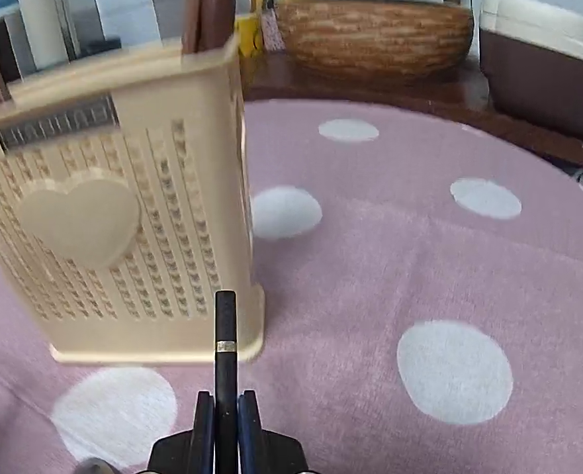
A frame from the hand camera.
- Which lies at a shorter distance from the camera: point (400, 154) or the black chopstick located at (225, 469)? Tell me briefly.
- The black chopstick located at (225, 469).
- I need to know which is nearer the camera, point (159, 204) or point (22, 283). Tell me briefly.
- point (159, 204)
- Looking at this photo, would you say point (358, 212) is nearer to the camera than point (210, 202)? (yes/no)
- no
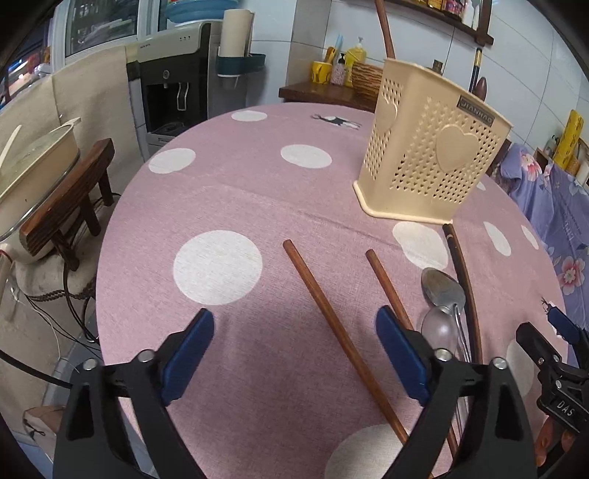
- Which lies at a shorter distance from the camera: the pink dotted table located at (239, 192) or point (284, 275)? Tell me briefly.
- Point (284, 275).
- I need to know which is nearer the camera, point (215, 383) or point (182, 74). Tell me briefly.
- point (215, 383)
- Looking at this photo, would you say point (293, 323) is nearer to the camera than the cream perforated holder located at (430, 155)? (yes/no)
- yes
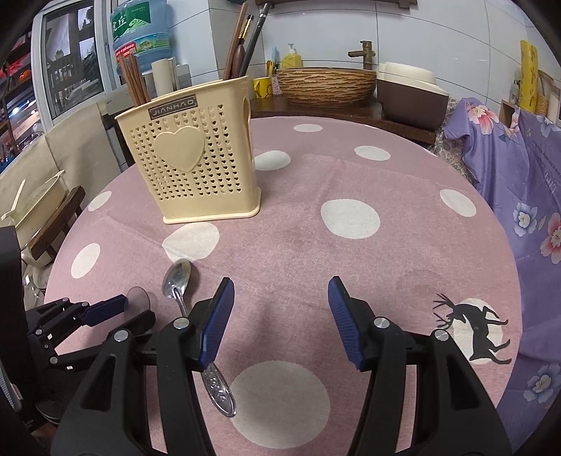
- Which lies at a shorter distance from the camera: the metal spoon located at (177, 275) or the woven basin located at (326, 84)? Tell me briefly.
- The metal spoon.
- I need to know which is nearer the camera, point (312, 131) or point (275, 282). Tell me briefly.
- point (275, 282)
- Looking at this photo, would you say point (224, 375) is nearer to the camera than point (289, 160)? (yes/no)
- yes
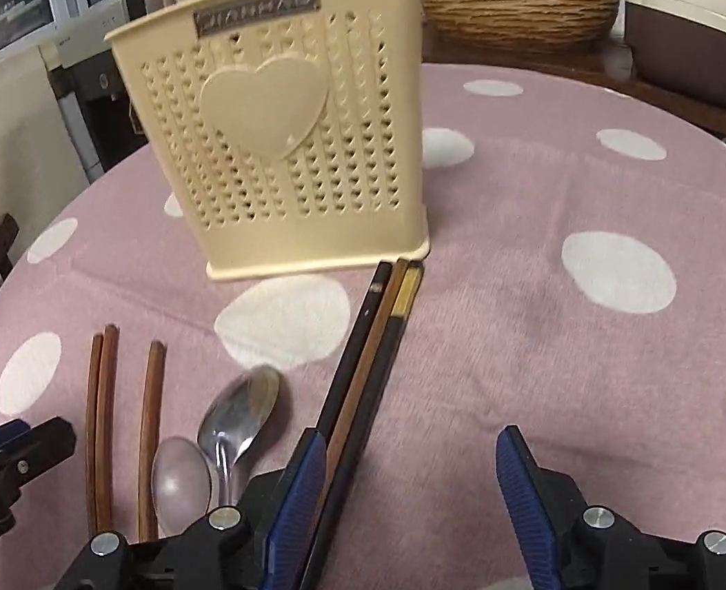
- Which lies at a shorter distance from the camera: the dark chopsticks located at (387, 353) or point (207, 506)? Tell me briefly.
- Point (207, 506).
- I need to know which is nearer the camera, point (535, 225) or point (213, 382). Tell me briefly.
- point (213, 382)
- Looking at this photo, would you say the holder located at (285, 118) is nearer to the camera than point (481, 210)? (yes/no)
- yes
